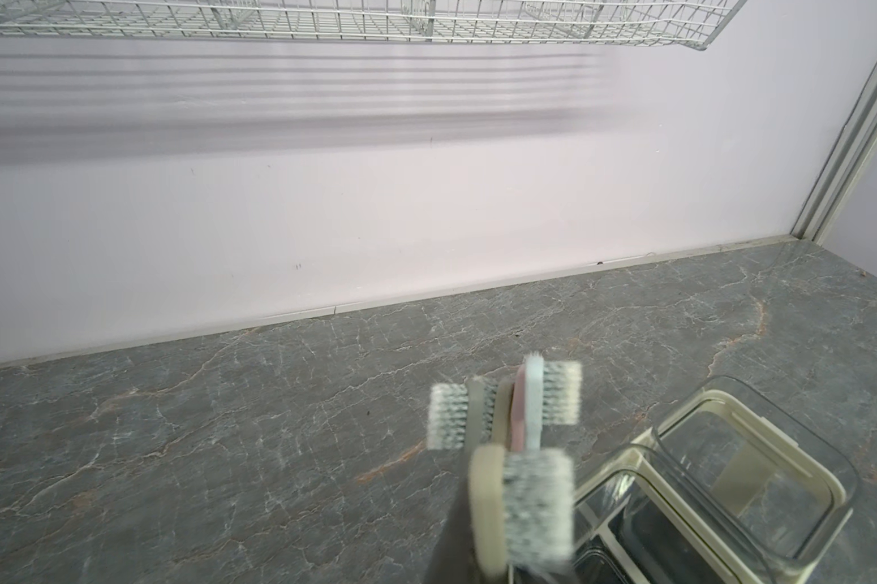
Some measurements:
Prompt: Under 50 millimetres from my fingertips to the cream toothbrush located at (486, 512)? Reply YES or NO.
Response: YES.

